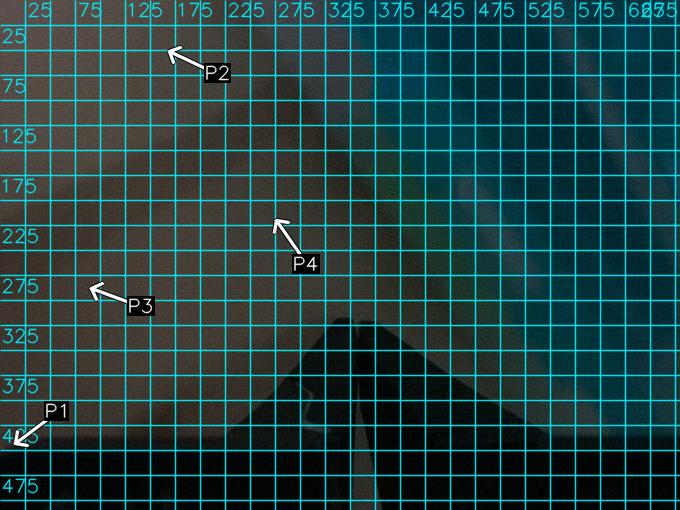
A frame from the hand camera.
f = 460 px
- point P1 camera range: 3 inches
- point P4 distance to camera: 5 inches
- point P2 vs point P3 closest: Point P3
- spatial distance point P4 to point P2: 2 inches
